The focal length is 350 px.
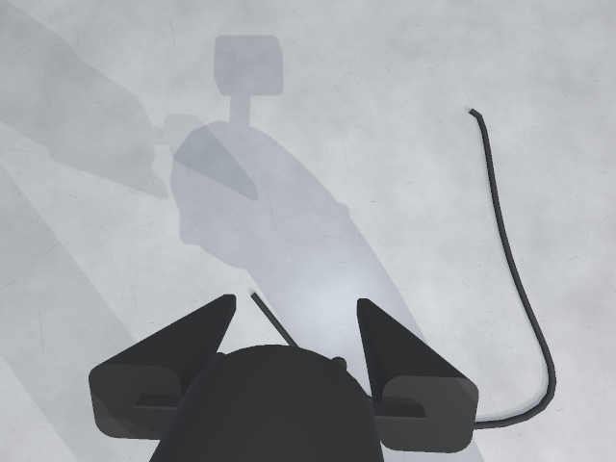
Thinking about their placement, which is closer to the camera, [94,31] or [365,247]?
[365,247]

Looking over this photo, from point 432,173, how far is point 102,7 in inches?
13.05

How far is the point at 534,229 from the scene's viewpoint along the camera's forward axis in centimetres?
26.8

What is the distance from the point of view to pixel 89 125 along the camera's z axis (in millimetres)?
291

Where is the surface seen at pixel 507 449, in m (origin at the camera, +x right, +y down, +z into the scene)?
(0.135, 0.147, 0.234)

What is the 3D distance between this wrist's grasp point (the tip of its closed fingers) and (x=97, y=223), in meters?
0.188

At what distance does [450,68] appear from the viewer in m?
0.300

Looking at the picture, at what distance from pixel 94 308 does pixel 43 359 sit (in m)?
0.048

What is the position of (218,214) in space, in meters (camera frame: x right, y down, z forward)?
(-0.070, -0.013, 0.273)

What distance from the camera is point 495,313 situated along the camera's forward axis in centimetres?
25.4

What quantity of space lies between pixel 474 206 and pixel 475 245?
0.103 feet

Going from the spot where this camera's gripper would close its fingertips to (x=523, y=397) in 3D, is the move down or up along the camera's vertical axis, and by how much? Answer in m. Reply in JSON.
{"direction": "down", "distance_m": 0.077}

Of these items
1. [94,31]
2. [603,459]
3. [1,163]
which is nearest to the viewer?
[603,459]

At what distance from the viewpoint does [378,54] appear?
0.304 metres

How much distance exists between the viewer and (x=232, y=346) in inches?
9.86

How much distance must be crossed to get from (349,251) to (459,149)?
12.4cm

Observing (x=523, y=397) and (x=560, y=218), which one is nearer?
(x=523, y=397)

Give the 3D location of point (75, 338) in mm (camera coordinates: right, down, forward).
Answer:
(-169, 78, 252)

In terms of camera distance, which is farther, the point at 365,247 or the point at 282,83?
the point at 282,83

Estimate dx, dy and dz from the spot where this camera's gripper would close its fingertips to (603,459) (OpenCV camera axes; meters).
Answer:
(0.204, 0.115, 0.051)

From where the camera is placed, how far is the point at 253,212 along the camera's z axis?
273 millimetres

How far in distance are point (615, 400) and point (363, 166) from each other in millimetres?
242

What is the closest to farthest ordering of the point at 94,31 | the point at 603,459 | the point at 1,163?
the point at 603,459
the point at 1,163
the point at 94,31

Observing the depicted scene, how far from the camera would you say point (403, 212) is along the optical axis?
0.272 meters

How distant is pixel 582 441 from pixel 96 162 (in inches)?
16.23

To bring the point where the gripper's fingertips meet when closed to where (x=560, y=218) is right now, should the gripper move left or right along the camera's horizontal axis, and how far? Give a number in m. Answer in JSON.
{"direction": "right", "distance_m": 0.202}

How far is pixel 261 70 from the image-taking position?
0.989 feet
